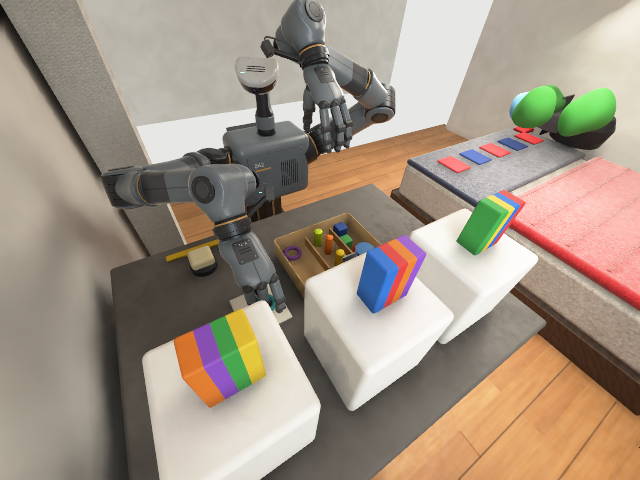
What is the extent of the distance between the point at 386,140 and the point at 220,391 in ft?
14.83

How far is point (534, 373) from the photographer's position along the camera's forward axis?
6.035 ft

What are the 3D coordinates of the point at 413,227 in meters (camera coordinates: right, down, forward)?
(0.267, -0.036, 0.772)

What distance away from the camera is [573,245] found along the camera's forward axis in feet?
5.92

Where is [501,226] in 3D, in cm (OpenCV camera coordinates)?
(28.6, -2.1, 42.6)

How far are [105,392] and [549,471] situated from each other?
7.069 feet

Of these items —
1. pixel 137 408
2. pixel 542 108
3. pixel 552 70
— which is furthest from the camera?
pixel 552 70

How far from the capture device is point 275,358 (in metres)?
0.32

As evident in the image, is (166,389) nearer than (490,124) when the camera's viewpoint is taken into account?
Yes

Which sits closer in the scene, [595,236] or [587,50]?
[595,236]

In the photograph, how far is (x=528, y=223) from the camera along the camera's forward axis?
1946 millimetres

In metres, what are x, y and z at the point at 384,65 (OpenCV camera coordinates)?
(1.395, -3.773, 5.844)

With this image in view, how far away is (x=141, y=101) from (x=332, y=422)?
5.10 m

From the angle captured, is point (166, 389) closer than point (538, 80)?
Yes

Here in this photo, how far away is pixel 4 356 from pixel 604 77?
15.522 feet

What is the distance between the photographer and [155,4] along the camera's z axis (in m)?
3.50

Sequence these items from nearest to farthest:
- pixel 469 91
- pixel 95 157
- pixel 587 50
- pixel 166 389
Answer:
pixel 166 389 → pixel 95 157 → pixel 587 50 → pixel 469 91

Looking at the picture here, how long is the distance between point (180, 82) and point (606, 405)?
5.81 metres

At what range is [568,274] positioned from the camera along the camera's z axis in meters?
1.77

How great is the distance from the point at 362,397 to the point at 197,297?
1.275ft

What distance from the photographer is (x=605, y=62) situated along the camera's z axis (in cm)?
289.5

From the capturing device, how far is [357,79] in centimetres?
70.1

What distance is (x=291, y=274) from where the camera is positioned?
60.4 centimetres
